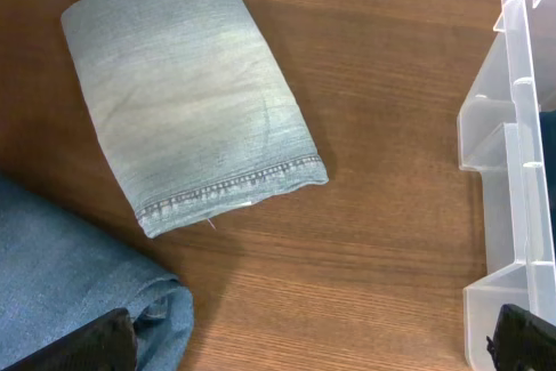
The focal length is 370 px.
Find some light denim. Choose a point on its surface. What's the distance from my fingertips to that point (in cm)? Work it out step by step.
Where the fingertips would meet: at (314, 327), depth ≈ 9.5 cm
Light denim: at (207, 143), depth ≈ 29.3 cm
Ahead = object depth − fingertip depth = 29.3 − 9.5 = 19.8 cm
Right of the fingertips ≈ -8.7 cm
Down from the fingertips ≈ -7.6 cm
Straight-line distance = √(ahead² + right² + down²) = √(19.8² + (-8.7)² + (-7.6)²) = 22.9 cm
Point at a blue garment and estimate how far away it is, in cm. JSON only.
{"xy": [45, 273], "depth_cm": 24.6}
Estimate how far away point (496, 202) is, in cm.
30.9
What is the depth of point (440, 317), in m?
0.293
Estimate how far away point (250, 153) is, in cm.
29.6
